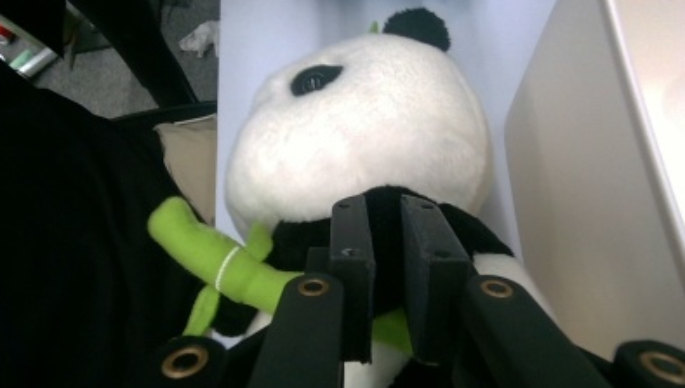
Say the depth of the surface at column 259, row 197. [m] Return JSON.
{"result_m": 0.138}
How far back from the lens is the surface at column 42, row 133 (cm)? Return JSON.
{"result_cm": 34.0}
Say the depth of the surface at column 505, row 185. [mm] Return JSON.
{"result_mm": 249}
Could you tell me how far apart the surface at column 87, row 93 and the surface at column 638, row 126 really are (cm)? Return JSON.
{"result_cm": 144.1}
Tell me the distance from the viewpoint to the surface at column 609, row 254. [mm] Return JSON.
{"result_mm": 125}
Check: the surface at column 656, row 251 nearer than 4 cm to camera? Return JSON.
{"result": false}
